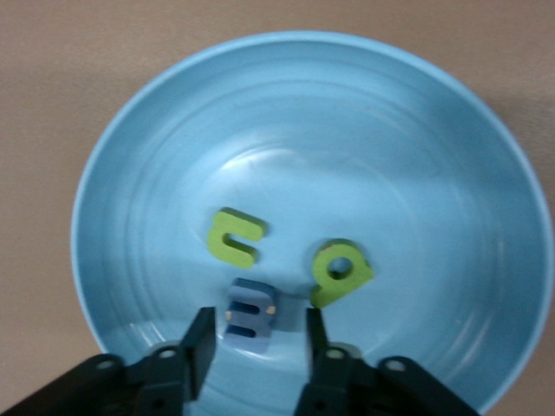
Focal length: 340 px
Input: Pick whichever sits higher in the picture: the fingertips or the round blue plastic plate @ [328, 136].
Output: The round blue plastic plate @ [328, 136].
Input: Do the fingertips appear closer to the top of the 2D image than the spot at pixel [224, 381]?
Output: Yes.
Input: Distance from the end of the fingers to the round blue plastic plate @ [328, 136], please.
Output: 101 millimeters.
